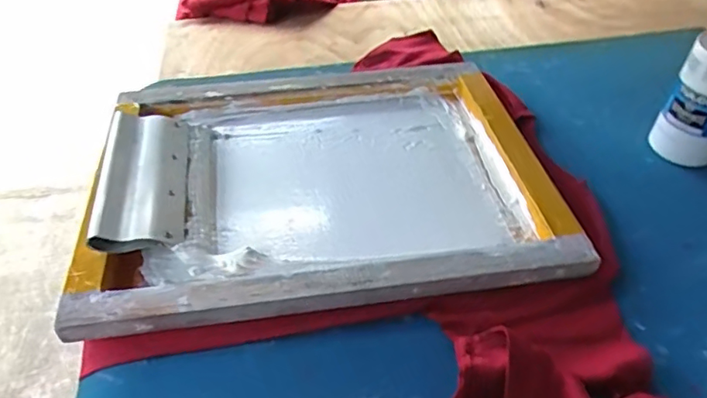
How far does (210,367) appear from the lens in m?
0.555

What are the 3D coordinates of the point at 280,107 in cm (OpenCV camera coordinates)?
(-12.2, -15.4, 89.6)

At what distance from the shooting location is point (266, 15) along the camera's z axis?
3.803ft

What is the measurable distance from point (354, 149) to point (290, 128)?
0.120m

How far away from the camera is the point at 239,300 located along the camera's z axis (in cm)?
58.1

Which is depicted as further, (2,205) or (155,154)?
(2,205)

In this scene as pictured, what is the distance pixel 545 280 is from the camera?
627 mm

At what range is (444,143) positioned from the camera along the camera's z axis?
0.834m

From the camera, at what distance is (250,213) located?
2.354ft

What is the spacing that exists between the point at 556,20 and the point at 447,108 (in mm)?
451

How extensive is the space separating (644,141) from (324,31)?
66.3 cm

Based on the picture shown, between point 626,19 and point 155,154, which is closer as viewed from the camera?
point 155,154

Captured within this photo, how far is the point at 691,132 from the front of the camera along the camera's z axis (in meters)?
0.770

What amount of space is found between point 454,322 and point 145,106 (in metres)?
0.585

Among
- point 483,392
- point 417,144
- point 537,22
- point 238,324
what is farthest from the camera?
point 537,22

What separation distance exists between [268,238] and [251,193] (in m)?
0.086

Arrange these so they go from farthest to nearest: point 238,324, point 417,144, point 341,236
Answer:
point 417,144 → point 341,236 → point 238,324

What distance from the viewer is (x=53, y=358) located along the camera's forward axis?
5.080 feet

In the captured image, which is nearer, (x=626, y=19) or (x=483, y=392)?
(x=483, y=392)

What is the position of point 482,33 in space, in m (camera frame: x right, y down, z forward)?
(0.268, -0.345, 1.124)

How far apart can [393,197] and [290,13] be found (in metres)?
0.603

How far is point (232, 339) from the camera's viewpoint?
0.577m

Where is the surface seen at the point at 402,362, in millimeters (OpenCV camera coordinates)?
(51, 173, 558)
